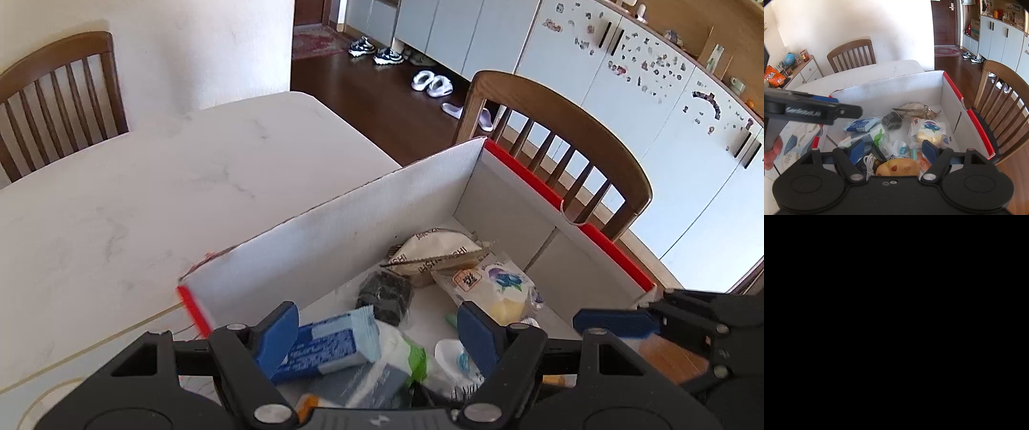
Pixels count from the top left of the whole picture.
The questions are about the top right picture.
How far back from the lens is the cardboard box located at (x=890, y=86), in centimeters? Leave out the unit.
27.0

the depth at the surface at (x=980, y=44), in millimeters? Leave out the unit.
1572

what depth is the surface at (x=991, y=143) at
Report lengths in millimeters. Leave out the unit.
488

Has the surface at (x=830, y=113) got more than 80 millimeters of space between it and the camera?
yes

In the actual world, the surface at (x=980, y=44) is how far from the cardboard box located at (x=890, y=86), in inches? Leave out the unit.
93.5

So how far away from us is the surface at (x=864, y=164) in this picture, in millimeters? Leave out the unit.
198

